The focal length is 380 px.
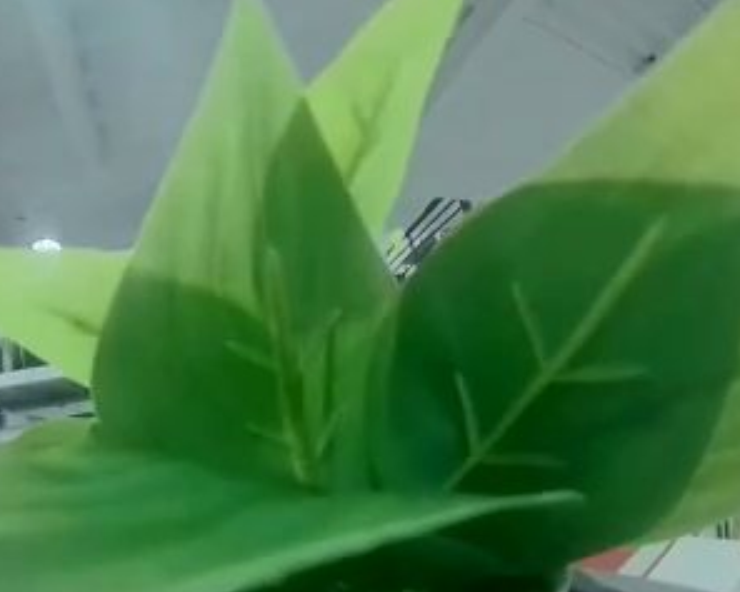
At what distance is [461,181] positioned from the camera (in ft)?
9.820

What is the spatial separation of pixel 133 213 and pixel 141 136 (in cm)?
58.2

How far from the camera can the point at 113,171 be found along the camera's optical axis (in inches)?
79.15

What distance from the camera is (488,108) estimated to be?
8.300 feet

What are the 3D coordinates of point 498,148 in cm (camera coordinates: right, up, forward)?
(101.7, 119.8, 299.3)

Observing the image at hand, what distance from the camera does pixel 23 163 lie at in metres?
1.748

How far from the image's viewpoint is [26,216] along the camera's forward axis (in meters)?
1.946

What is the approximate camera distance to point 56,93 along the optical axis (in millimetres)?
1353

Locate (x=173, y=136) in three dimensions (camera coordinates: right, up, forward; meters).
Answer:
(-1.137, 1.004, 2.102)

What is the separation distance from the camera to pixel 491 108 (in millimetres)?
2537

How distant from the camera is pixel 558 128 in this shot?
281.3 cm

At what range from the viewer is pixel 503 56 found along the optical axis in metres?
2.108

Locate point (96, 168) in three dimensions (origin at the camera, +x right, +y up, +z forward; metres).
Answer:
(-1.520, 0.805, 1.878)
